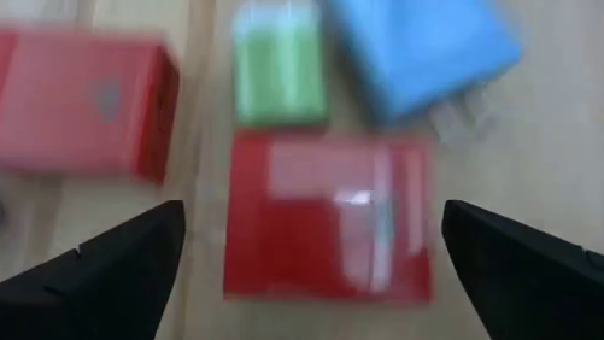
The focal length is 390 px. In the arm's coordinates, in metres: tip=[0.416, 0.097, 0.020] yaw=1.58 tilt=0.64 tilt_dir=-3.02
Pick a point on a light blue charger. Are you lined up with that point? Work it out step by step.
Light blue charger: at (417, 24)
Spot straight below the gripper: (313, 216)
Offset right in the picture ≈ 0.030 m
Offset up in the picture ≈ 0.053 m
Picture right, in the arm's axes = (cos(yaw), sin(yaw)) = (cos(1.58), sin(1.58)) = (-0.009, 1.000)
Picture up, in the arm's axes = (-sin(yaw), cos(yaw)) = (-1.000, -0.009)
Move = offset right × picture right + offset up × picture up = 0.030 × (-0.009, 1.000) + 0.053 × (-1.000, -0.009) = (-0.053, 0.030) m
Goal = tip + move = (0.416, 0.097) + (-0.053, 0.030) = (0.363, 0.127) m
Distance to move = √((-0.053)² + 0.030²) = 0.061 m
Lined up (within 0.02 m)? 0.061 ≥ 0.02, so no
